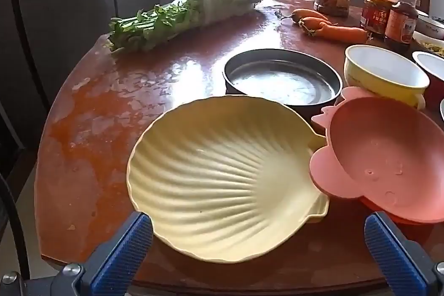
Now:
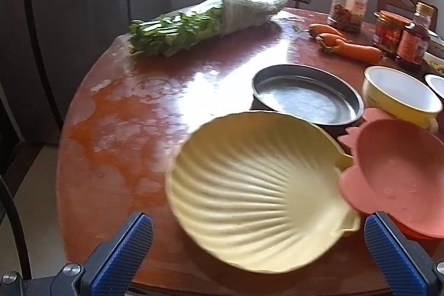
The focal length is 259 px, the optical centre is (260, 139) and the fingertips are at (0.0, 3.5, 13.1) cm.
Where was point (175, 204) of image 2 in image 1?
[134, 193]
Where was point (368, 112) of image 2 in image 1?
[347, 90]
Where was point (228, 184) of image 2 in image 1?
[193, 171]
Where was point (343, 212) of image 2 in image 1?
[314, 196]
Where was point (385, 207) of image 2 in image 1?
[365, 191]
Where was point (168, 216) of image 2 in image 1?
[129, 205]
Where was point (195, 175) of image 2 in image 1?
[158, 163]
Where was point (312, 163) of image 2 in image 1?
[285, 146]
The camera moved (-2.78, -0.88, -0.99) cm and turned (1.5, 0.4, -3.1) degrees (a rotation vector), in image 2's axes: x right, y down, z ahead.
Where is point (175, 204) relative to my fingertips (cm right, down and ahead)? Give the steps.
Match in image 1: (134, 193)
Lens distortion: too large to triangulate
Estimated depth: about 15.6 cm
Right of the camera: about -5.5 cm
Down from the camera: about 4.2 cm
Offset = (right, down, depth) - fingertips = (-5.5, 4.2, 15.6) - (0.0, 3.5, 13.1) = (-5.5, 0.7, 2.5) cm
Between the fingers? no
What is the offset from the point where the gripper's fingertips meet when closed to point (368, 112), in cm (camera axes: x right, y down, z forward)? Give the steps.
Match in image 1: (347, 90)
Lens distortion: too large to triangulate
Estimated depth: about 26.8 cm
Right of the camera: about 11.9 cm
Down from the camera: about -3.0 cm
Offset = (right, down, depth) - fingertips = (11.9, -3.0, 26.8) - (0.0, 3.5, 13.1) = (11.9, -6.5, 13.7) cm
Between the fingers? no
